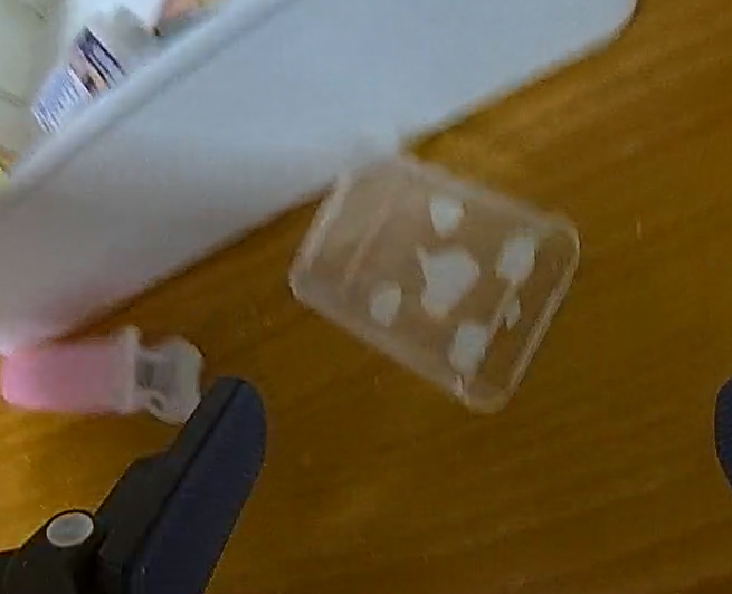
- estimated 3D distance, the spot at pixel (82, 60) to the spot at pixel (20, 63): 125 mm
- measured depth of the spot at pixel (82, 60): 261 mm
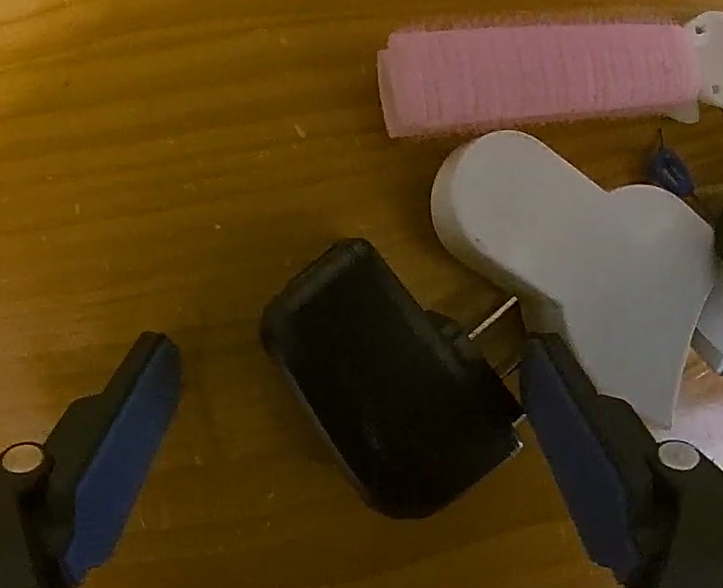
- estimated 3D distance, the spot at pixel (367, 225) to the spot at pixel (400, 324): 31 mm
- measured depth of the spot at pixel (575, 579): 156 mm
